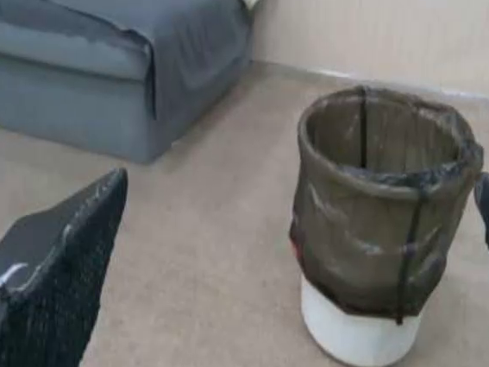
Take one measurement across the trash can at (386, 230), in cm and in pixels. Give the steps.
Physical size ≈ 21.8 cm
Edge pixels: (294, 195), (448, 254)
Apparent size = √((448 - 294)² + (254 - 195)²) = 165 px
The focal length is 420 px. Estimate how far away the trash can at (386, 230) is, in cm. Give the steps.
Depth = focal length × physical size / apparent size = 420 × 21.8 / 165 = 55.5 cm
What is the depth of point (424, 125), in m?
0.661
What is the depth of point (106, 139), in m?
1.051
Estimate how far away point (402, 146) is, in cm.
69.4
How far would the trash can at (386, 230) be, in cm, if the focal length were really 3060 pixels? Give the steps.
Depth = focal length × physical size / apparent size = 3060 × 21.8 / 165 = 404.3 cm
